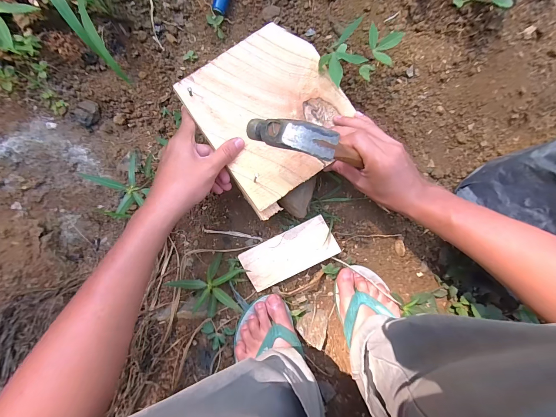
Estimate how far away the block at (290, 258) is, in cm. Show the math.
Endpoints: (246, 274), (331, 233)
Actual size ≈ 16.2 cm
Size in the image = √((331 - 246)² + (274 - 233)²) = 94 px
Focal length ≈ 280 px
Depth = focal length · actual size / size in the image = 280 · 16.2 / 94 = 48.3 cm
